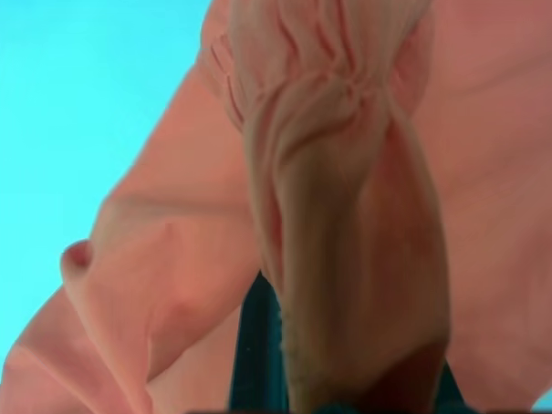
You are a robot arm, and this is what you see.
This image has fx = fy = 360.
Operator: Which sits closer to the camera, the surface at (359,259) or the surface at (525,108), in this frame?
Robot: the surface at (359,259)
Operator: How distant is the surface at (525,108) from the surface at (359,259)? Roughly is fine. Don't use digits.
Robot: eight centimetres
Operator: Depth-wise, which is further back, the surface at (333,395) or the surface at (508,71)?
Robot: the surface at (508,71)
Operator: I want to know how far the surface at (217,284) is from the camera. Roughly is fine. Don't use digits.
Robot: eleven centimetres
